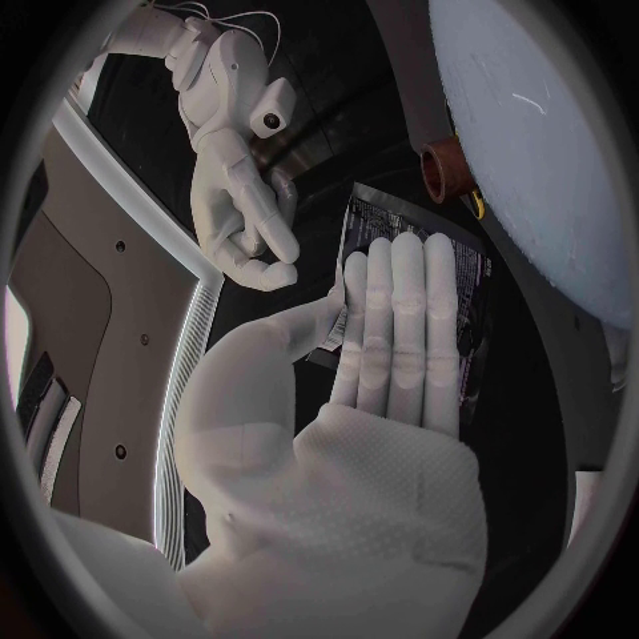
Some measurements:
**Pick the nearer of point column 222, row 309 and point column 336, row 184.**
The nearer one is point column 336, row 184.

**Pick the nearer of point column 447, row 191 and point column 228, row 306.**
The nearer one is point column 447, row 191.

**Pick the nearer of point column 217, row 334 and point column 427, row 149.**
The nearer one is point column 427, row 149.

**Let me know the depth of point column 455, row 171. In meters, please. Round it.**
It's 0.19 m away.

